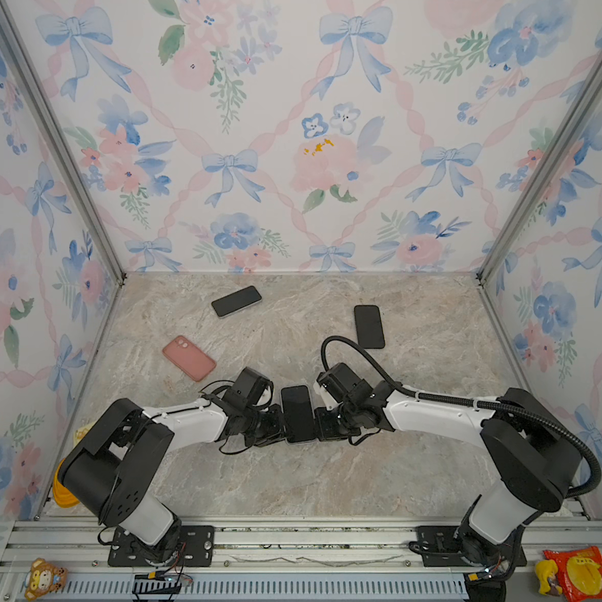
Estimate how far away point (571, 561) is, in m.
0.729
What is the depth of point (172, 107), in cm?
88.0
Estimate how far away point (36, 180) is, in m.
0.858
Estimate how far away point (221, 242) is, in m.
1.176
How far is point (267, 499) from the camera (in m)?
0.817
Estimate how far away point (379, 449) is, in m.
0.884
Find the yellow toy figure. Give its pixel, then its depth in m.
(546, 569), 0.707 m
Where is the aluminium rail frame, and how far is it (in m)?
(257, 559), 0.745 m
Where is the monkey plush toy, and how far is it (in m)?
(42, 578), 0.694 m
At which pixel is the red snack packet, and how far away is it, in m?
(583, 575), 0.715 m
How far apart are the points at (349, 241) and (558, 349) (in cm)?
61.6
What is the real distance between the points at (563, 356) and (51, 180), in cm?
130.8
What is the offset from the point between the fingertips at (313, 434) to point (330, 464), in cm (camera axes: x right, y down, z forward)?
3.6, 6.2, -2.3
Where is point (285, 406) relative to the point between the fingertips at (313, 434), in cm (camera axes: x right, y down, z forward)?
-6.5, -5.2, 5.6
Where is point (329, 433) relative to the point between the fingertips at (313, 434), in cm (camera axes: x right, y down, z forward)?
2.4, -3.2, -9.8
